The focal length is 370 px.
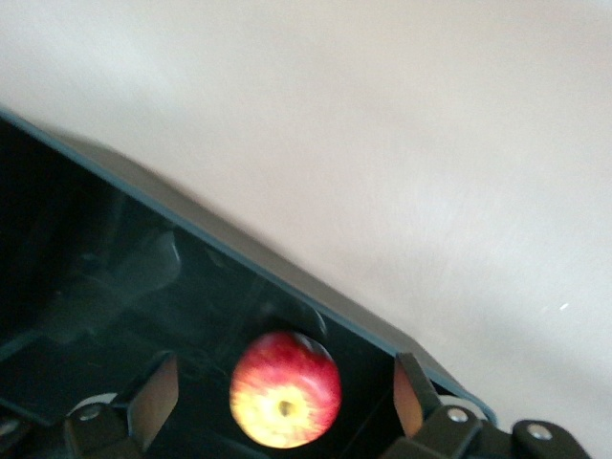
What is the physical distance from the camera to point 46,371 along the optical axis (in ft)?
0.954

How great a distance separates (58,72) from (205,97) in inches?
4.07

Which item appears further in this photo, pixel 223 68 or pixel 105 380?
pixel 105 380

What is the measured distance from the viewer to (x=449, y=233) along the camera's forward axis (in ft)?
0.947

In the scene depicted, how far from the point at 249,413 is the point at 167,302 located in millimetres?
106

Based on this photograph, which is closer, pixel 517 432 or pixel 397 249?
pixel 517 432

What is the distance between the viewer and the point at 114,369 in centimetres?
29.2

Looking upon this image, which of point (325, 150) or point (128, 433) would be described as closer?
point (128, 433)

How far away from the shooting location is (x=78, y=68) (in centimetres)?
25.9

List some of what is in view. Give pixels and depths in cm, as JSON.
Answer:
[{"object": "apple", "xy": [286, 390], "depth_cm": 23.5}]

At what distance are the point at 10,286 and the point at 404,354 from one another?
29.4 cm

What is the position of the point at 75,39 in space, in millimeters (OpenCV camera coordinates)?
(-163, -135, 256)

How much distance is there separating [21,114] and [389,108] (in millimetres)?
265

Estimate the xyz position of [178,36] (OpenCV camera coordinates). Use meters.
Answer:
(-0.092, -0.139, 0.259)

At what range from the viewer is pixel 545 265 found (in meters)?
0.296

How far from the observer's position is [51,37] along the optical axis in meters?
0.256

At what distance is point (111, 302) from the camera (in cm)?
28.3

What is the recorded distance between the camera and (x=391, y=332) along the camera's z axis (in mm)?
283
